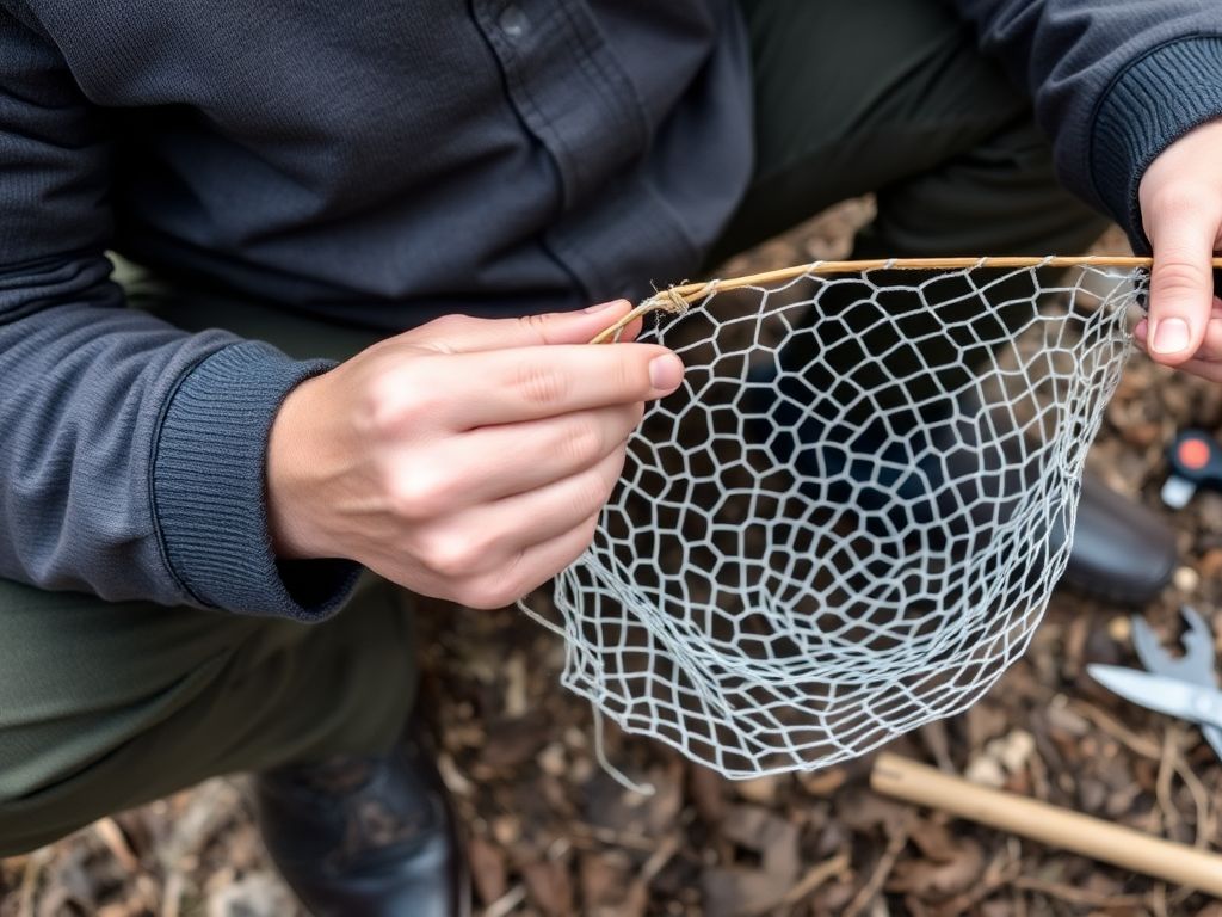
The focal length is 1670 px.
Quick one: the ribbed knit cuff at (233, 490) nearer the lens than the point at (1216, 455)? Yes.
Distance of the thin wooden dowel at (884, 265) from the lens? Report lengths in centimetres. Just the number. 52.5
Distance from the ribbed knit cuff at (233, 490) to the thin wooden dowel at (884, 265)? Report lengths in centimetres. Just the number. 21.4
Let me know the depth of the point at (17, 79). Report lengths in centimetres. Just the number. 52.8
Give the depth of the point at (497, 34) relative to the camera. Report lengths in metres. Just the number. 0.565
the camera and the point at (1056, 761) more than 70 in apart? No.
